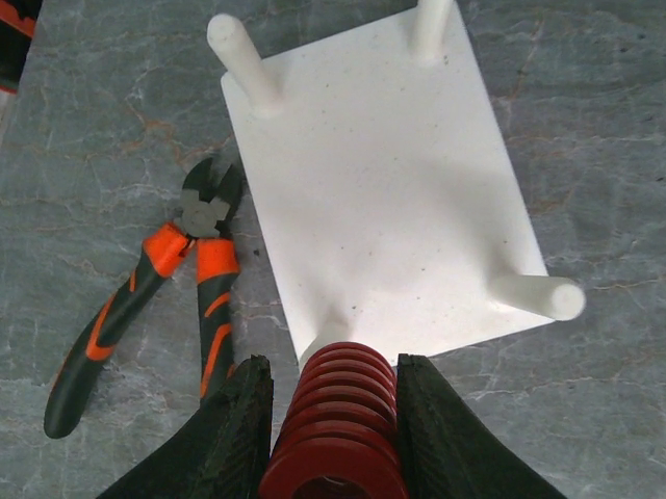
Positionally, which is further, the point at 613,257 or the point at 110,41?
the point at 110,41

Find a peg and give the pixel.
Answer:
(327, 335)

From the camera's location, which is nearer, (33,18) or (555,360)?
(555,360)

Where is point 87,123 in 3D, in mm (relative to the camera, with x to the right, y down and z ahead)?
(-141, -73, 225)

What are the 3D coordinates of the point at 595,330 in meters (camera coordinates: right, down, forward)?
(0.123, 0.036, 0.193)

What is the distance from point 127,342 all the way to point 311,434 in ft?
0.59

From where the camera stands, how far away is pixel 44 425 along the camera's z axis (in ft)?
0.65

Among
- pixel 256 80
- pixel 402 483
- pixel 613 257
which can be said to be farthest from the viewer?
pixel 613 257

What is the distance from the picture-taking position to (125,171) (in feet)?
0.72

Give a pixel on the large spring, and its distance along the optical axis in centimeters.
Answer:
[338,426], 7.6 centimeters

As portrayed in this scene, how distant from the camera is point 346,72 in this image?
0.20 m

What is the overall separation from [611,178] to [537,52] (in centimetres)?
7.2

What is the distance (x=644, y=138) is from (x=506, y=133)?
65 millimetres

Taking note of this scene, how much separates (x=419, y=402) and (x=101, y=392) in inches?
8.27

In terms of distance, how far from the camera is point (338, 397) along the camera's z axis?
87 millimetres

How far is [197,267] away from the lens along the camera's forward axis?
0.20m

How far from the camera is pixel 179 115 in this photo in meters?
0.22

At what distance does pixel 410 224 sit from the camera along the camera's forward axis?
0.623 feet

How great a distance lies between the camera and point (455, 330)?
185 millimetres
